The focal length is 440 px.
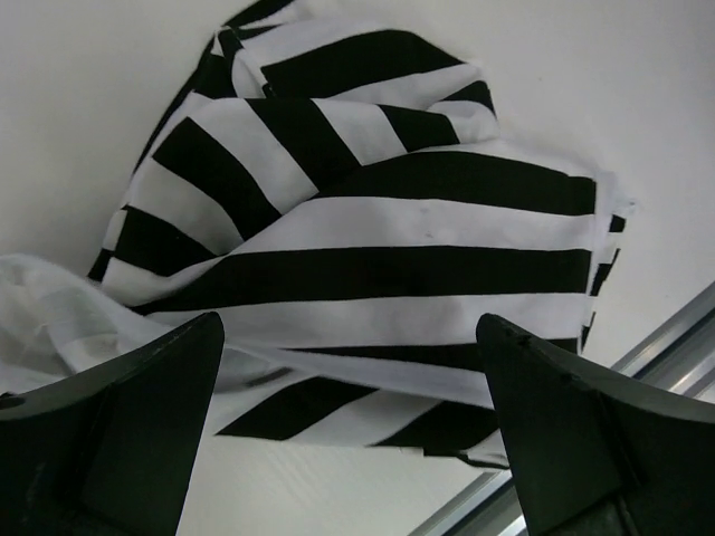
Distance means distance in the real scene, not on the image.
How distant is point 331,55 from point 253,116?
4.2 cm

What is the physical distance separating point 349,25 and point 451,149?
6.6 cm

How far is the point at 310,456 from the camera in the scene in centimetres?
23.7

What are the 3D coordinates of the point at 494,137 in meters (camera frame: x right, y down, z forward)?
(0.055, -0.054, 0.176)

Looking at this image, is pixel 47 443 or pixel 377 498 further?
pixel 377 498

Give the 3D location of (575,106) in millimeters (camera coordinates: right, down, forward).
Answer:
(122, -93, 243)

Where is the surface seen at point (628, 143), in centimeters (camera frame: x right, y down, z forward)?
(15.7, -7.5, 25.2)

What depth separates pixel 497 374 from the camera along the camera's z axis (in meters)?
0.135

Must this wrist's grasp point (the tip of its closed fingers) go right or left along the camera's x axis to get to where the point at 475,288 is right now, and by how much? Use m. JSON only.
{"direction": "right", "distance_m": 0.047}

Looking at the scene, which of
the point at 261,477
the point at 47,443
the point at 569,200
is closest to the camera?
the point at 47,443

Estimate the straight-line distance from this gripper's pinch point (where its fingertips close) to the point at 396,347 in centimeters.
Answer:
2.2

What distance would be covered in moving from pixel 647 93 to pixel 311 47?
204 mm

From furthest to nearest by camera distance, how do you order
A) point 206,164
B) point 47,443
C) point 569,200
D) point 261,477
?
point 261,477 → point 569,200 → point 206,164 → point 47,443

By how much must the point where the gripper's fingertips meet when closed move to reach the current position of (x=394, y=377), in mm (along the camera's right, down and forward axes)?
(15, 20, 12)

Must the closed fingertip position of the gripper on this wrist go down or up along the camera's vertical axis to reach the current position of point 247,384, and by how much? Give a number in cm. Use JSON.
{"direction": "down", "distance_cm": 2.7}

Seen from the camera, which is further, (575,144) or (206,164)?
(575,144)

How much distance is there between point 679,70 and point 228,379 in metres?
0.300

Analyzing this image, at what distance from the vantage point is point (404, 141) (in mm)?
165

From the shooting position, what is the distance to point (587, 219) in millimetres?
197

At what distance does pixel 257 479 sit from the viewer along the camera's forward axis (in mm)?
233

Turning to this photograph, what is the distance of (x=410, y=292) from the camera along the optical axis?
6.47 inches

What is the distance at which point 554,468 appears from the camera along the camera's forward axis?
0.098 m

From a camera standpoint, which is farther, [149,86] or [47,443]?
[149,86]

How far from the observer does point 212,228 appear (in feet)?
0.552

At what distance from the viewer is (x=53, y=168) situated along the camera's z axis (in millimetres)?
199

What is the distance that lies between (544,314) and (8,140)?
24.9cm

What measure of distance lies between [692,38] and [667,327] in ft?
0.566
